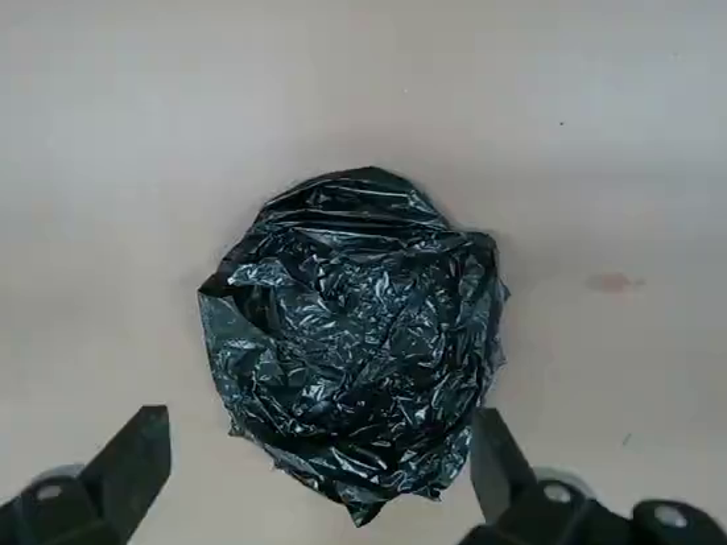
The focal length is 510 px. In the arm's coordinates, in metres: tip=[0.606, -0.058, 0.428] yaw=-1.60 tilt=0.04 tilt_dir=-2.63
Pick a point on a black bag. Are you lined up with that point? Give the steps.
Black bag: at (352, 309)
Where the gripper would land: (341, 239)
Gap right in the image ~ 0.011 m
Gap up in the image ~ -0.082 m
Image right, in the arm's axes = (cos(yaw), sin(yaw)) = (cos(-1.60), sin(-1.60)) = (-0.029, -1.000)
Image up, in the arm's axes = (-sin(yaw), cos(yaw)) = (1.000, -0.029)
Move = gap right * image right + gap up * image up = 0.011 * (-0.029, -1.000) + (-0.082) * (1.000, -0.029) = (-0.082, -0.009) m
New position = tip + move = (0.606, -0.058) + (-0.082, -0.009) = (0.524, -0.067) m
Length of the move = sqrt((-0.082)**2 + (-0.009)**2) = 0.082 m
Lined up (within 0.02 m)? 0.082 >= 0.02, so no
